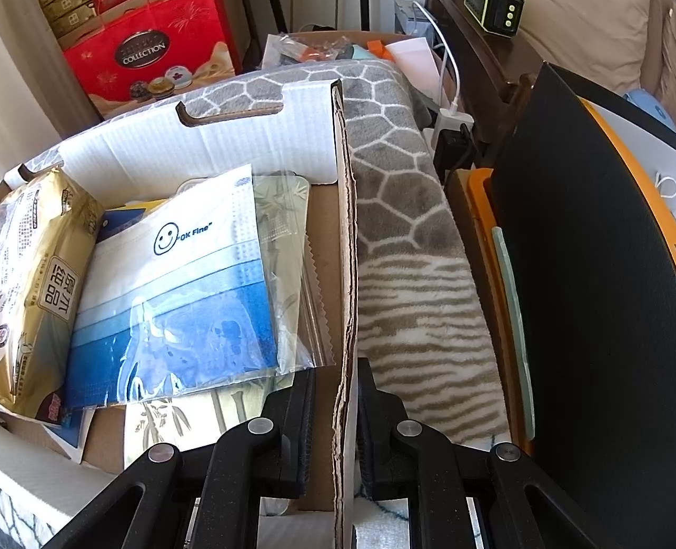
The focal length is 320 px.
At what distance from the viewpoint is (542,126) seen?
15.1 cm

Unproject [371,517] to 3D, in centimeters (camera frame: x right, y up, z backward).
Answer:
(1.4, -9.6, -10.2)

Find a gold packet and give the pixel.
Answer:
[21, 289]

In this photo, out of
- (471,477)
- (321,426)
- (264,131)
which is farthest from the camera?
(264,131)

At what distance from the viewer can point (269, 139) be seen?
5.70 inches

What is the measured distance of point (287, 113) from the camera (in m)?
0.133

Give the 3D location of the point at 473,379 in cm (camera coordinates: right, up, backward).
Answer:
(5.9, -4.5, -12.8)

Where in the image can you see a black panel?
(595, 268)

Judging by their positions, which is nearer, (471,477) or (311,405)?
(471,477)

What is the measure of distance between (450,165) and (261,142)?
29.4 cm

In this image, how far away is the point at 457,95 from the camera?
1.262ft

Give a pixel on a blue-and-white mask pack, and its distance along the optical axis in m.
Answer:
(179, 289), 0.124 m

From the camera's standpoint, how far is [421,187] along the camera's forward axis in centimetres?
17.8

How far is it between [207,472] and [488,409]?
113mm

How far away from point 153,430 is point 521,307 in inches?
8.29

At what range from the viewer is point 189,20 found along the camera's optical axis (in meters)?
0.395

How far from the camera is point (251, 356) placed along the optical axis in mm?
107

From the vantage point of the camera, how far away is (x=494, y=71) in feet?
1.073

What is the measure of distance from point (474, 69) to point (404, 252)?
17.21 inches

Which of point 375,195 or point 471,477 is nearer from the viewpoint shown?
point 471,477
